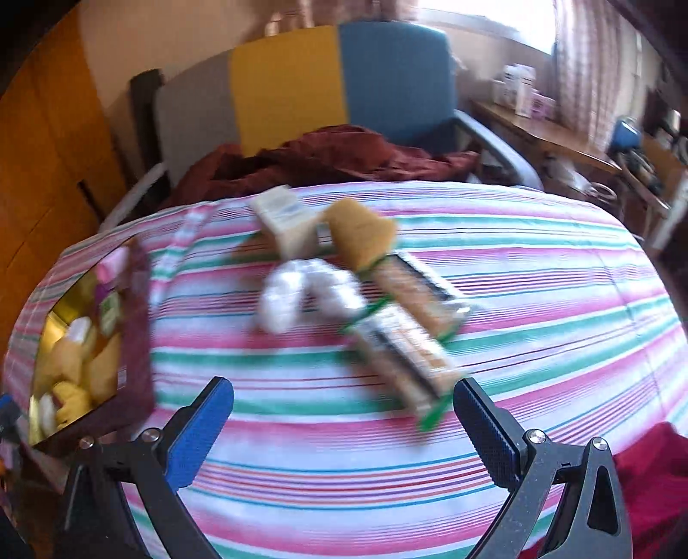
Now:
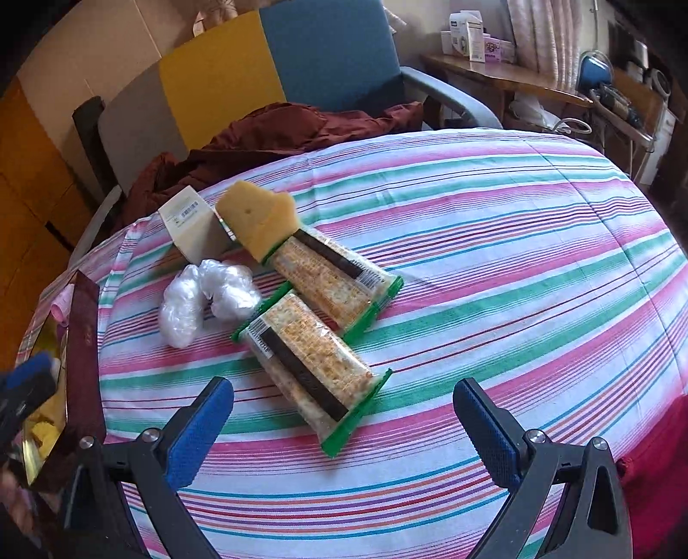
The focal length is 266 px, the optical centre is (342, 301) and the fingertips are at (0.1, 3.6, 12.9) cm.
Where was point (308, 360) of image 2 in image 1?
[413, 356]
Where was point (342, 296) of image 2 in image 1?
[433, 312]
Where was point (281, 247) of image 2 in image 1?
[380, 263]
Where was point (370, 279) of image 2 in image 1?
[454, 303]
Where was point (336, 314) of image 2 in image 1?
[428, 325]
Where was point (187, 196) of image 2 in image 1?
[282, 195]
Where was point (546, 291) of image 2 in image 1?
[569, 330]
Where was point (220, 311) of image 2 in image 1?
[327, 307]
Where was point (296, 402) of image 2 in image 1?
[399, 389]
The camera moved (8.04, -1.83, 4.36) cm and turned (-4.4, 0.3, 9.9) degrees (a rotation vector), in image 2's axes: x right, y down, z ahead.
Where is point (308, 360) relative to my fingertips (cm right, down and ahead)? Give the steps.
Same point in image 1: (413, 356)
Lens distortion: small
Corrected for the turn = (413, 356) rotated by (4.4, -0.3, -9.9) degrees = (417, 322)
Parallax in x = 417 - 308 = 109 px
Pixels from centre = 417 - 342 = 75 px
Depth = (focal length · move right - pixels from centre · move ahead) / parallax = (266 · 8.04 - 75 · 4.36) / 109 = (2138.64 - 327) / 109 = 1811.64 / 109 = 16.6 cm
Right of the camera = (x - centre x) · depth / focal length = (308 - 342) · 16.6 / 266 = -2.1 cm
Down from the camera = (y - centre y) · depth / focal length = (360 - 301) · 16.6 / 266 = 3.7 cm
Offset = (right, down, depth) - fingertips = (-2.1, 3.7, 16.6) - (0.1, 3.6, 12.9) = (-2.2, 0.1, 3.7) cm
Would closing now pinch that exact spot? no
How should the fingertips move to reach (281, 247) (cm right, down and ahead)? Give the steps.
Same point in image 1: (380, 263)
Lens distortion: small
Corrected for the turn = (380, 263) rotated by (4.4, -0.3, -9.9) degrees = (370, 236)
Parallax in x = 370 - 281 = 89 px
Pixels from centre = 370 - 342 = 28 px
Depth = (focal length · move right - pixels from centre · move ahead) / parallax = (266 · 8.04 - 28 · 4.36) / 89 = (2138.64 - 122.08) / 89 = 2016.56 / 89 = 22.7 cm
Right of the camera ≈ -5.5 cm
Down from the camera ≈ -4.8 cm
Offset = (right, down, depth) - fingertips = (-5.5, -4.8, 22.7) - (0.1, 3.6, 12.9) = (-5.6, -8.4, 9.8) cm
Would closing now pinch that exact spot? no
